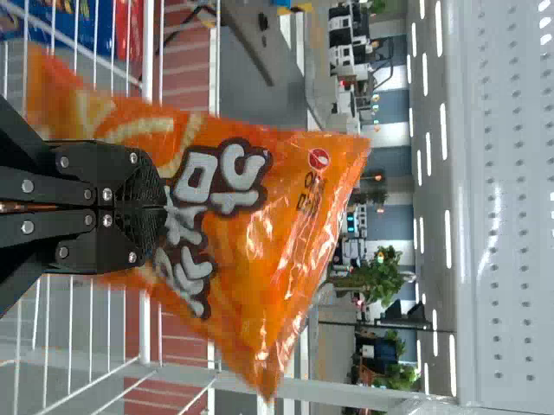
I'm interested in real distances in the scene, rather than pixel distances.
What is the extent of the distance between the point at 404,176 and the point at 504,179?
340.77 inches

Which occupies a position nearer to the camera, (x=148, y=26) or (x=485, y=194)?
(x=485, y=194)

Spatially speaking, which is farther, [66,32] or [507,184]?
[66,32]

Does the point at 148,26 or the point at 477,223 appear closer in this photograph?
the point at 477,223

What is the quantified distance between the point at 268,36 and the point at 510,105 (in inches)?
54.88

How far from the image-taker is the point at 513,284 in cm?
30.5

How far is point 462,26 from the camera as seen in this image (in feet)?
1.072

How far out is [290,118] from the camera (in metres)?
5.190

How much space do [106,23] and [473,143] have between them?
426 mm

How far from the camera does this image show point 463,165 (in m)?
0.320

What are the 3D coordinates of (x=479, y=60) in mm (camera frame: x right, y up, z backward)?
(189, 138, -322)

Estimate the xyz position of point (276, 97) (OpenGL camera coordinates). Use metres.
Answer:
(-0.058, 1.467, -4.605)

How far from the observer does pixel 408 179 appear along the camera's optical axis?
843.2cm

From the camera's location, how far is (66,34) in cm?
37.1

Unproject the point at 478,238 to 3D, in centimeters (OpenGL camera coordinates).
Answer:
(18.3, -3.0, -31.4)

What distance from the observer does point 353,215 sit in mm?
8299

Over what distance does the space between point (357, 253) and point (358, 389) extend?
26.330 feet

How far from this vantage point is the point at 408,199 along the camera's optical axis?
8414 mm

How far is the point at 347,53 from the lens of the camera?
804.8 cm

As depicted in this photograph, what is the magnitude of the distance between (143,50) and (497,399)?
54.0cm

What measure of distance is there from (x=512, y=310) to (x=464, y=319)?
4.1 centimetres
